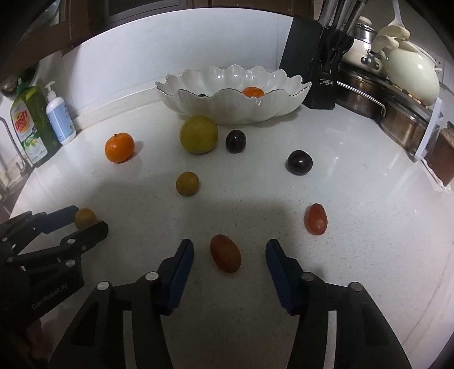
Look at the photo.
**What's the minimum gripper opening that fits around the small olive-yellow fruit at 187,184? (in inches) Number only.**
0.9

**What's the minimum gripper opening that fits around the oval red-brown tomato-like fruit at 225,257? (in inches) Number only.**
0.8

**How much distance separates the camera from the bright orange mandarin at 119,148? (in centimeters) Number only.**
19.4

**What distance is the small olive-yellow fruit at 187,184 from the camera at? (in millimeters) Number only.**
157

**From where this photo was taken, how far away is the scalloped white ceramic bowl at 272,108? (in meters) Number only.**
0.210

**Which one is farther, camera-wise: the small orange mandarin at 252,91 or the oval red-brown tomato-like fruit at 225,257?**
small orange mandarin

